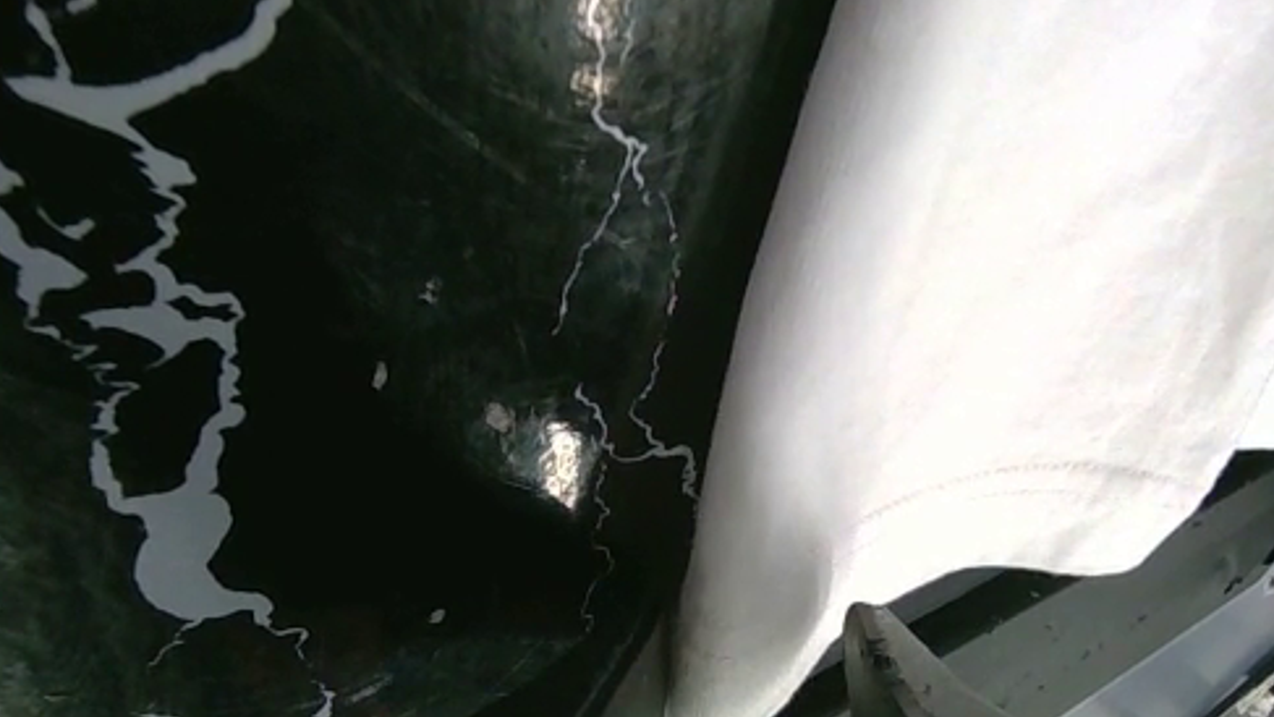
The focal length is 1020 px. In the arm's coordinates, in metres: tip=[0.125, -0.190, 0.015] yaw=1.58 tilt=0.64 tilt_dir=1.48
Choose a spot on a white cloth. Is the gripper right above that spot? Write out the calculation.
White cloth: pixel (1170, 124)
Going straight down, the gripper lands at: (746, 618)
Error right in the image ≈ 0.069 m
Error up in the image ≈ 0.053 m
Image right, in the arm's axes = (cos(yaw), sin(yaw)) = (cos(1.58), sin(1.58)) = (-0.009, 1.000)
Image up, in the arm's axes = (-sin(yaw), cos(yaw)) = (-1.000, -0.009)
Move = error right * image right + error up * image up = 0.069 * (-0.009, 1.000) + 0.053 * (-1.000, -0.009) = (-0.054, 0.069) m
Target = tip + move = (0.125, -0.190) + (-0.054, 0.069) = (0.071, -0.121) m
Distance to move = sqrt((-0.054)^2 + 0.069^2) = 0.088 m
Lined up (within 0.02 m)? 0.088 >= 0.02, so no
